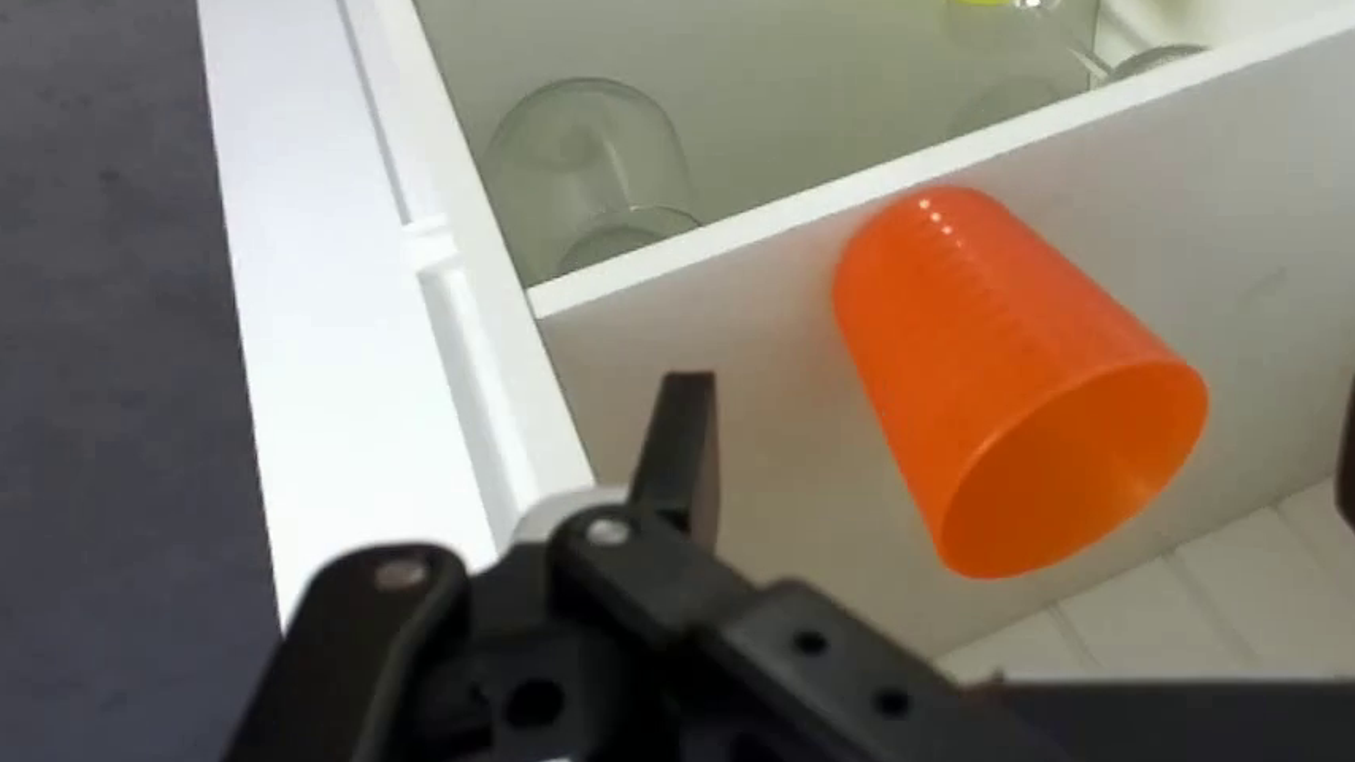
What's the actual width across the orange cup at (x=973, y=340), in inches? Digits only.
2.7
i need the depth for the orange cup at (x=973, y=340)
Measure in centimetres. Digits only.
28.1
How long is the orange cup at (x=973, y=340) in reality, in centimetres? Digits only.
10.5
